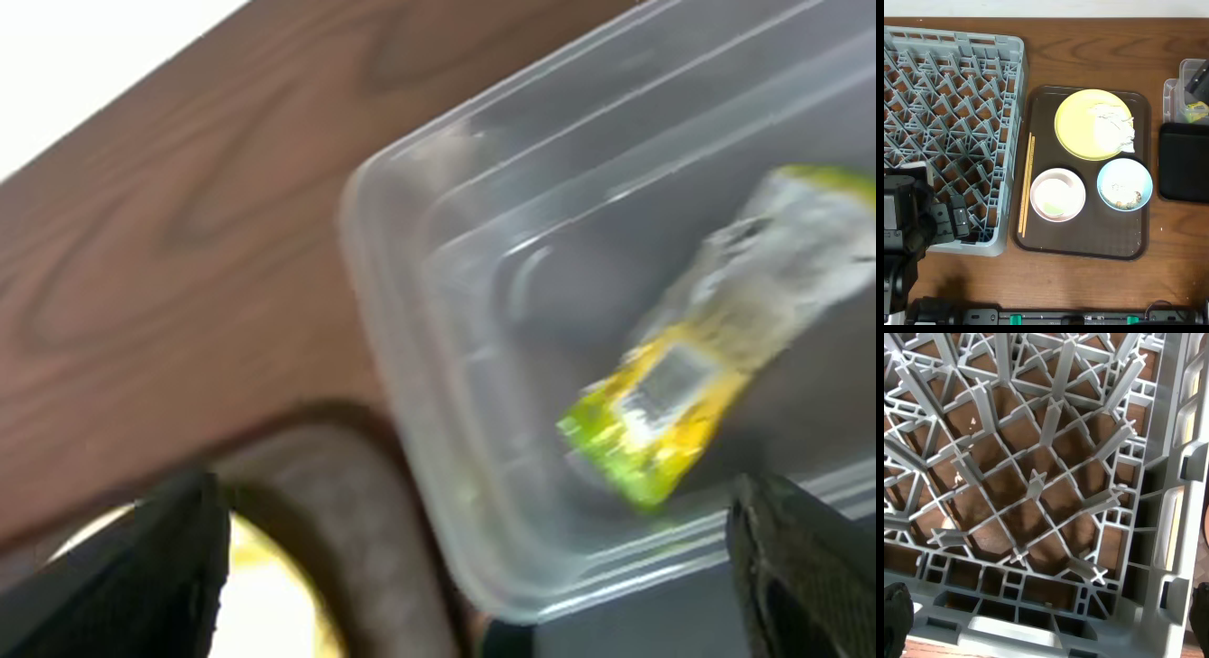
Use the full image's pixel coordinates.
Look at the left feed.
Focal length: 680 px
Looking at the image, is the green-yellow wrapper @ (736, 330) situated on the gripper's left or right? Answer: Right.
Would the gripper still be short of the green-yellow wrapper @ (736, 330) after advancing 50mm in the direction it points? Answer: yes
